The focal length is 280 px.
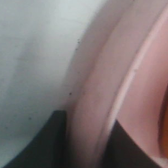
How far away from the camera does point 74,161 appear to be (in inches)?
3.78

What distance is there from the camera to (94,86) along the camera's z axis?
3.66 inches

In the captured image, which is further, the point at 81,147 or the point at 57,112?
the point at 57,112

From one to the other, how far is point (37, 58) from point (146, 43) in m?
0.042

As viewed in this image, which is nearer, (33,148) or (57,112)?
(33,148)

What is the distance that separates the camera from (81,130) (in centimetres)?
9.5

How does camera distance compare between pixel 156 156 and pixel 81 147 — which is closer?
pixel 81 147

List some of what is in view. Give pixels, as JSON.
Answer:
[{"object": "pink plate", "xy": [130, 81]}]

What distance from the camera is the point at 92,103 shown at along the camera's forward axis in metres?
0.092

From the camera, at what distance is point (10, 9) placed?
9.2 centimetres

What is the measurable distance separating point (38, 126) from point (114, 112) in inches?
1.57

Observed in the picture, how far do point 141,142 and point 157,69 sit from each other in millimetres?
40

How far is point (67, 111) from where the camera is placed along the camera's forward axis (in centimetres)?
12.0

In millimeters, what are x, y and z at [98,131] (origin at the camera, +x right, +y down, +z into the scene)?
(4, 15, 88)

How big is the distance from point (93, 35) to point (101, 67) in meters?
0.029

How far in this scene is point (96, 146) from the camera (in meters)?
0.088

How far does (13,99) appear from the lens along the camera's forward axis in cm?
10.4

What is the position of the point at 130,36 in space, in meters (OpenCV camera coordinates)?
(0.015, -0.015, 0.089)
